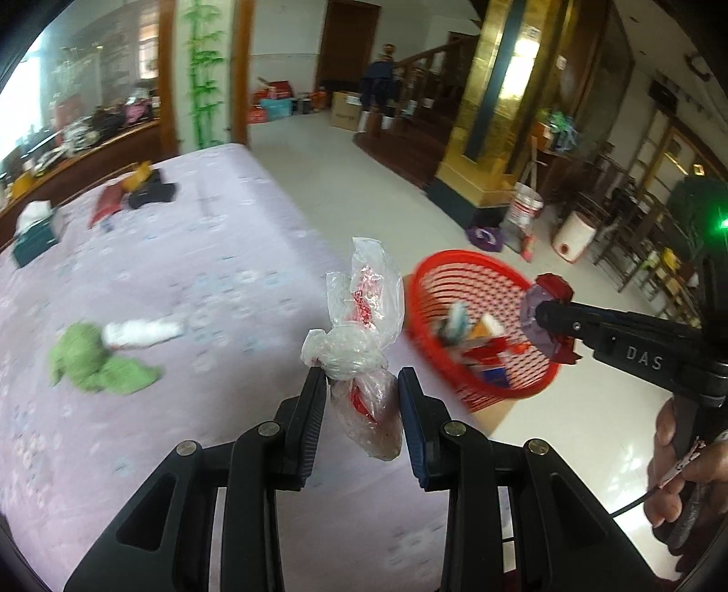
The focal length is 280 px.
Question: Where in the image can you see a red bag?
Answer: (546, 294)

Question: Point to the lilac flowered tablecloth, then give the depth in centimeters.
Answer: (182, 255), 32.1 cm

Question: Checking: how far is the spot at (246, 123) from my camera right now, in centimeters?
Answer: 74.1 cm

